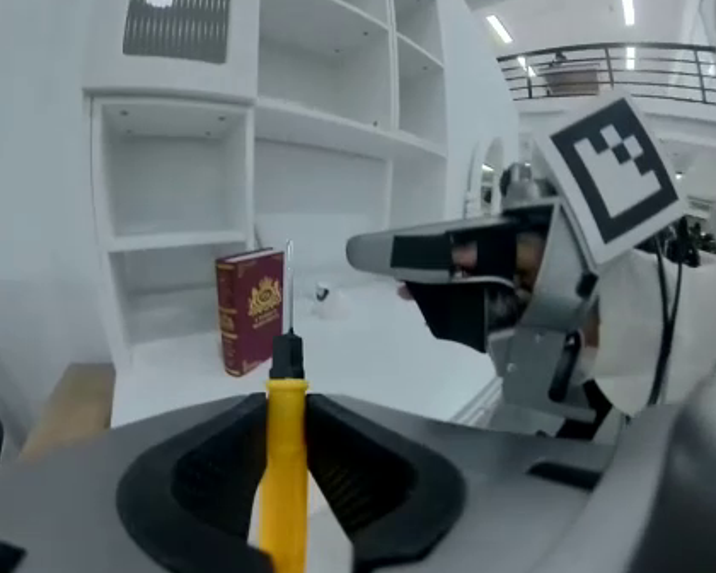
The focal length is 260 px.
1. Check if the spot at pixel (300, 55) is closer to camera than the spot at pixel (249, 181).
no
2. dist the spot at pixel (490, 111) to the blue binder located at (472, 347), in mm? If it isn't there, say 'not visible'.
not visible
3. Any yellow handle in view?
yes
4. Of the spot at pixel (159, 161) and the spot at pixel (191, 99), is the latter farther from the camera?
no
